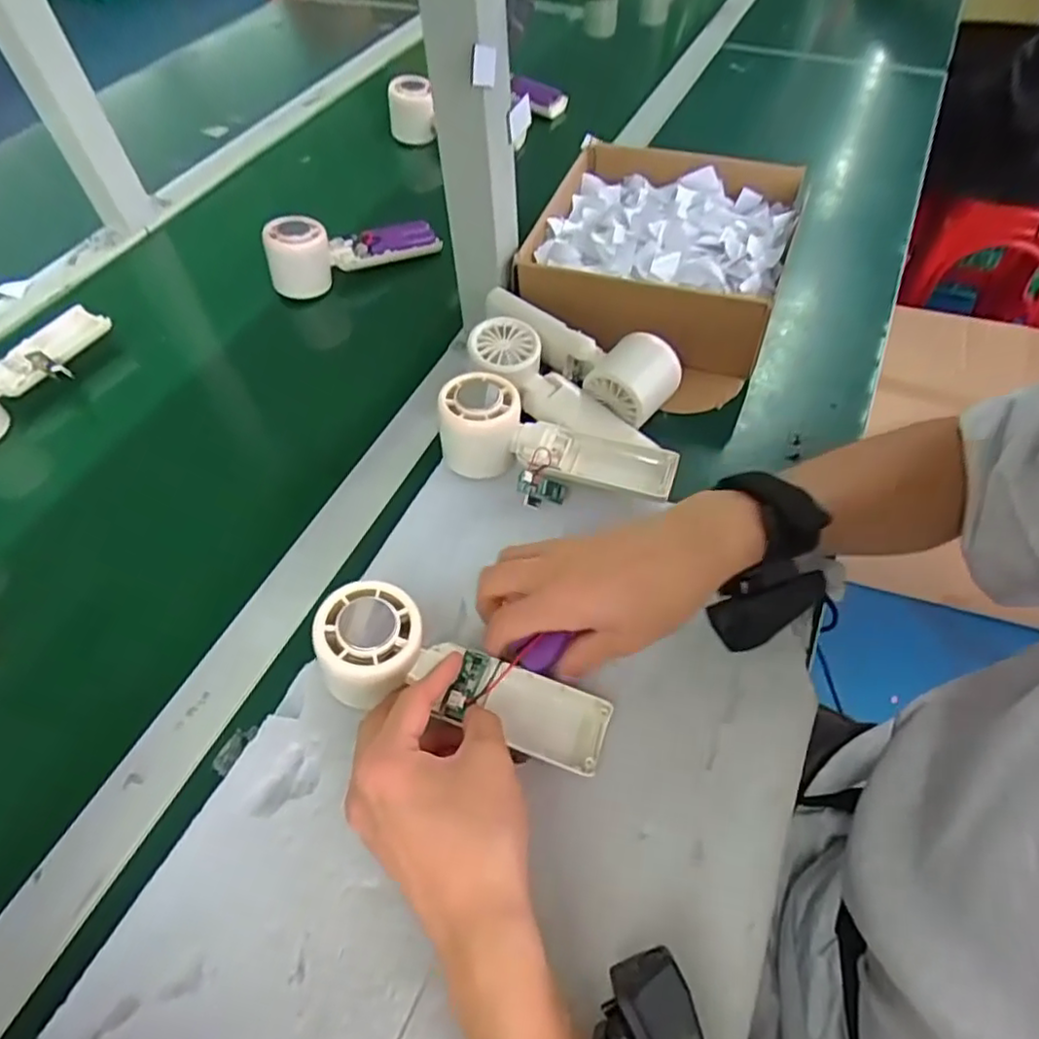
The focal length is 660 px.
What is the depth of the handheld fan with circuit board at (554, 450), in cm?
45.3
